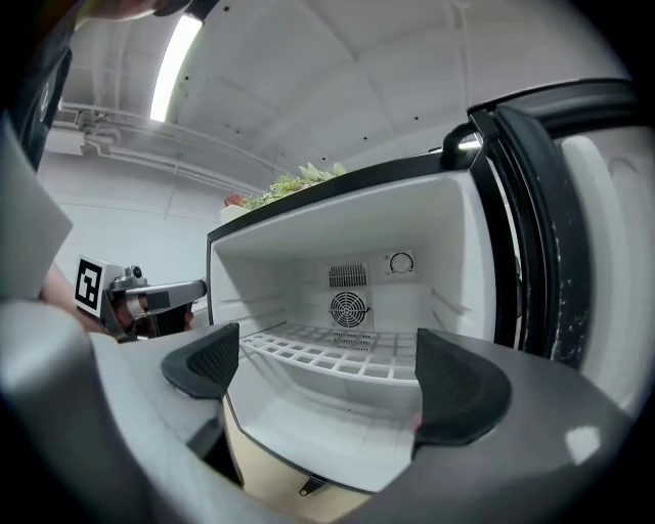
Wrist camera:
Quick one: depth of the surface at x=249, y=335 (centimeters)? Roughly is fine.
30 cm
Can you tell how far the surface at x=284, y=339 is from the camera (centimeters)? Roughly is fine.
29 cm
I want to know how far the surface at x=359, y=202 is from the camera. (in centimeters) Roughly is fine.
14 cm
Depth reading at the surface at x=333, y=271 (centimeters)? Roughly is fine.
37 cm
Give me the depth of the surface at x=420, y=348. (in centimeters) Roughly is fine.
7 cm
Of the surface at x=245, y=328 and the surface at x=203, y=242, is the latter farther from the camera? (yes/no)
yes
Q: distance between the surface at x=359, y=202 and the surface at x=420, y=348 (centimeters)? Roughly is fine.
12 cm
